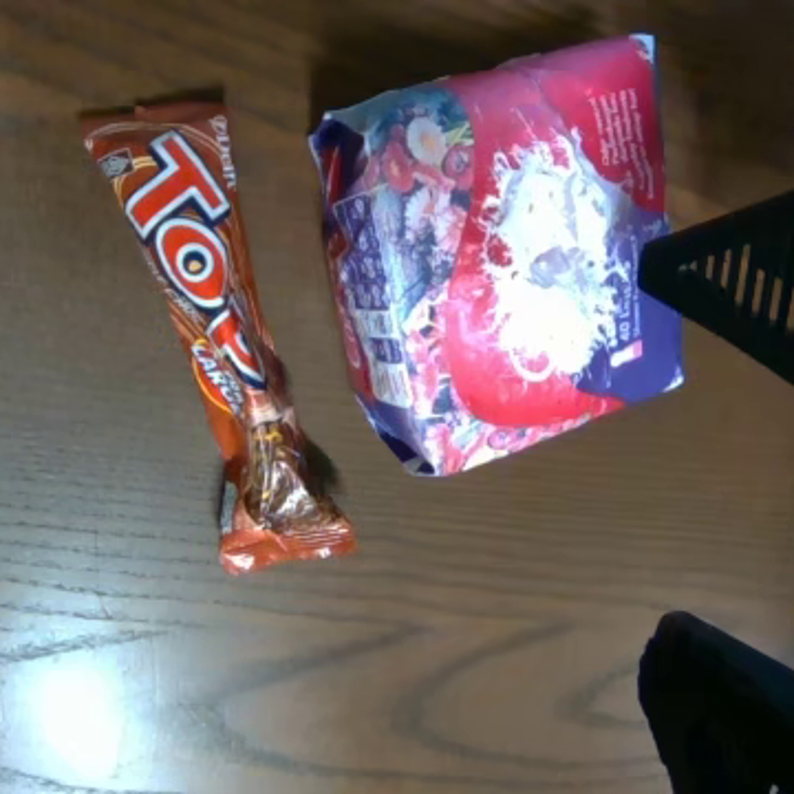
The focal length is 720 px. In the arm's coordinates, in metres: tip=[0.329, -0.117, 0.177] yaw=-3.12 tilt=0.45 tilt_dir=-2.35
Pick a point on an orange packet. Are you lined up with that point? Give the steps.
Orange packet: pixel (157, 146)
Going straight down, the gripper lands at: (135, 415)
Gap right in the picture ≈ 0.006 m
Gap up in the picture ≈ 0.093 m
Picture right, in the arm's axes = (cos(yaw), sin(yaw)) = (cos(-3.12), sin(-3.12)) = (-1.000, -0.022)
Picture up, in the arm's axes = (-sin(yaw), cos(yaw)) = (0.022, -1.000)
Move = gap right × picture right + gap up × picture up = 0.006 × (-1.000, -0.022) + 0.093 × (0.022, -1.000) = (-0.004, -0.093) m
Goal = tip + move = (0.329, -0.117) + (-0.004, -0.093) = (0.325, -0.210) m
Distance to move = √((-0.004)² + (-0.093)²) = 0.093 m
Lined up (within 0.02 m)? 0.093 ≥ 0.02, so no
